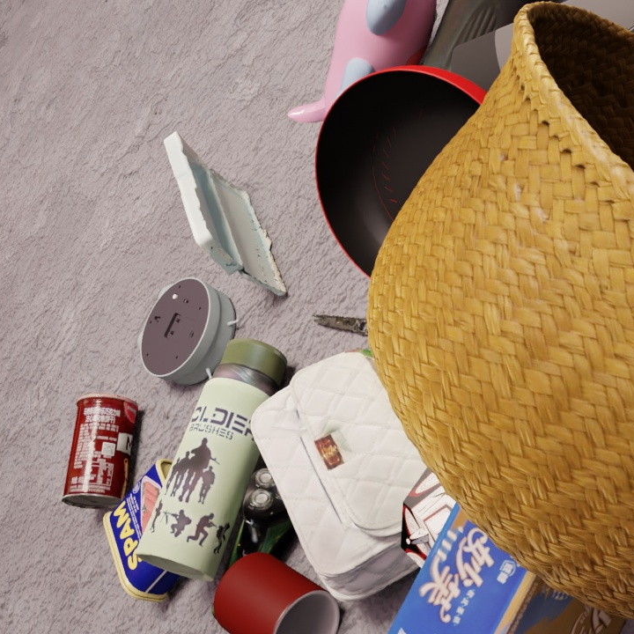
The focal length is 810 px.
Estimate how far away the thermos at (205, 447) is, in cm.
78.3
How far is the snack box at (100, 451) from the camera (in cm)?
94.5
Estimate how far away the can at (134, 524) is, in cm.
83.8
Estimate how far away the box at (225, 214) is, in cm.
90.1
